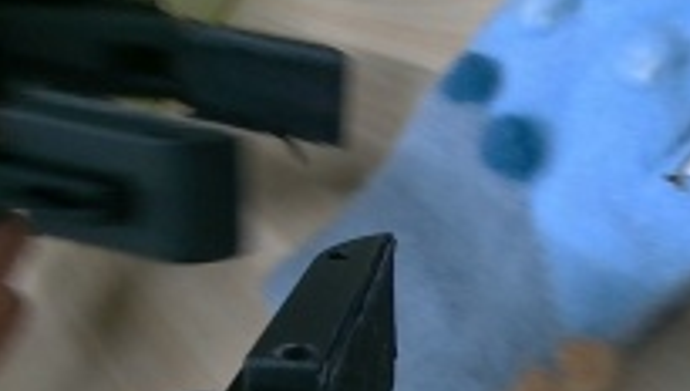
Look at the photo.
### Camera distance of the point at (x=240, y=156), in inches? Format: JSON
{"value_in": 5.1}

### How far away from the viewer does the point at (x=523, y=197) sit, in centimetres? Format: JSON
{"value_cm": 14.5}

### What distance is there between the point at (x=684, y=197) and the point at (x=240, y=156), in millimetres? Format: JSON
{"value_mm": 78}

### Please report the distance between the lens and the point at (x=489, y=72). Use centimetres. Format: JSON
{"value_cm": 15.8}

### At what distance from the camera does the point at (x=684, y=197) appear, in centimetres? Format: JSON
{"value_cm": 12.2}

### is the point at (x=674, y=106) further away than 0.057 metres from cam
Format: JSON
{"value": true}

